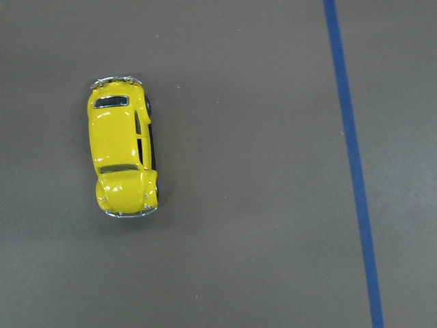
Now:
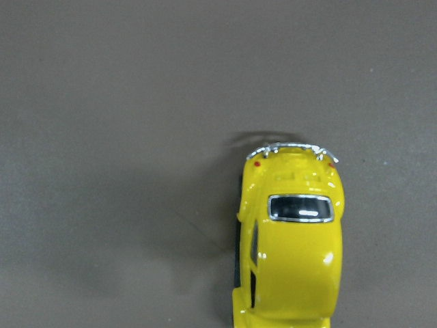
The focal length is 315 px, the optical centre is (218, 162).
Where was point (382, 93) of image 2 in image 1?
[168, 49]
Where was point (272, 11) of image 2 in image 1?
[101, 12]
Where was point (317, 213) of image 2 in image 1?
[119, 102]
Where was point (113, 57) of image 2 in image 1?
[18, 44]
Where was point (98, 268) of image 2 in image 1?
[15, 174]
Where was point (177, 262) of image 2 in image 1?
[64, 164]
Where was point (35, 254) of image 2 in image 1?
out of view
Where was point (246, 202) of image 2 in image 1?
[88, 108]
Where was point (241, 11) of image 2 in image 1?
[84, 14]
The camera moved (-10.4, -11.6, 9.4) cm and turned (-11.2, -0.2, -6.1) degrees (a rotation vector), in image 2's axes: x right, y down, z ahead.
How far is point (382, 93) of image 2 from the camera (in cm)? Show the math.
Match in image 1: (168, 49)
Lens distortion: small
Without the rotation = (168, 49) rotated by (11.2, 0.2, 6.1) degrees = (181, -32)
Parallax in x = 181 - 382 = -201 px
Pixels from centre = 181 - 218 = -37 px
Depth = (focal length * move right - pixels from centre * move ahead) / parallax = (315 * (-10.4) - (-37) * 9.4) / (-201) = (-3276 - (-347.8)) / (-201) = -2928.2 / (-201) = 14.6 cm
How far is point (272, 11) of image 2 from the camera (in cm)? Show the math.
Match in image 1: (101, 12)
Lens distortion: small
Without the rotation = (101, 12) rotated by (11.2, 0.2, 6.1) degrees = (109, -86)
Parallax in x = 109 - 272 = -163 px
Pixels from centre = 109 - 218 = -109 px
Depth = (focal length * move right - pixels from centre * move ahead) / parallax = (315 * (-10.4) - (-109) * 9.4) / (-163) = (-3276 - (-1024.6)) / (-163) = -2251.4 / (-163) = 13.8 cm
